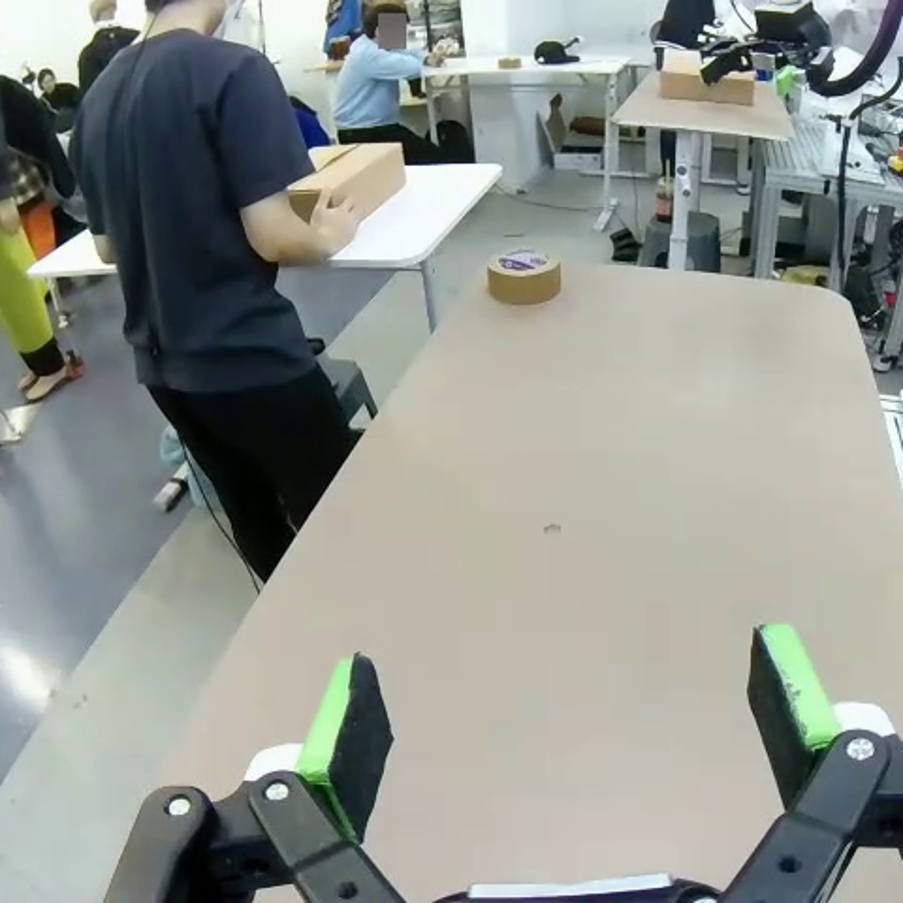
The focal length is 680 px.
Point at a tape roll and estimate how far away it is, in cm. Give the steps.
Position in the image: (523, 275)
Opposite edges: (488, 278), (559, 278)
Size in pixels = 559 - 488 = 71 px
True size ≈ 10.4 cm
Depth = focal length * true size / size in pixels = 680 * 10.4 / 71 = 99.6 cm
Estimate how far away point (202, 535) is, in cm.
190.2
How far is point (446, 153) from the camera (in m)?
3.643
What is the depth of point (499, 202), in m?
3.890
